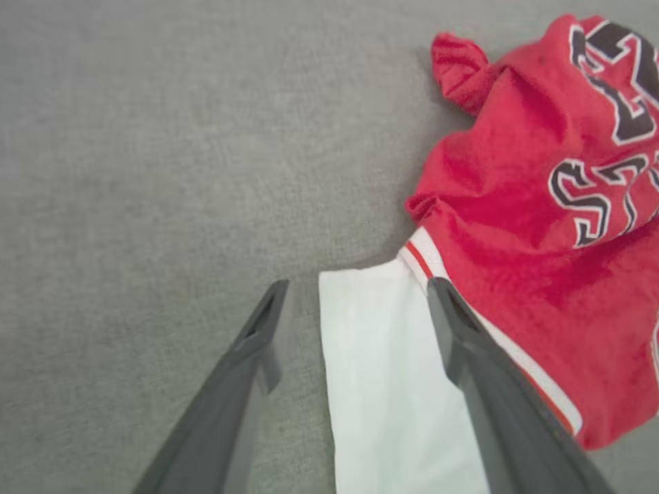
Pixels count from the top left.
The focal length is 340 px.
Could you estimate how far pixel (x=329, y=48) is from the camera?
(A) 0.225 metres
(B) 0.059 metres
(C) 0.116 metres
(A) 0.225 metres
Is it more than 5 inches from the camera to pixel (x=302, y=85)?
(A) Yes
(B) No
(A) Yes
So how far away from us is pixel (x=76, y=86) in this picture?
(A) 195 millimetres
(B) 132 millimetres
(A) 195 millimetres
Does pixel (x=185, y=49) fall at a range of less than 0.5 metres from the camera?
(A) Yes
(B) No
(A) Yes
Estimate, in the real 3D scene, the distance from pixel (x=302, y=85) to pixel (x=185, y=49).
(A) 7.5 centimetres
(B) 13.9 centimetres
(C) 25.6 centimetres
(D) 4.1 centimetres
(A) 7.5 centimetres
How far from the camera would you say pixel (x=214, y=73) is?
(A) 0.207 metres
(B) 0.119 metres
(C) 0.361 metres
(A) 0.207 metres
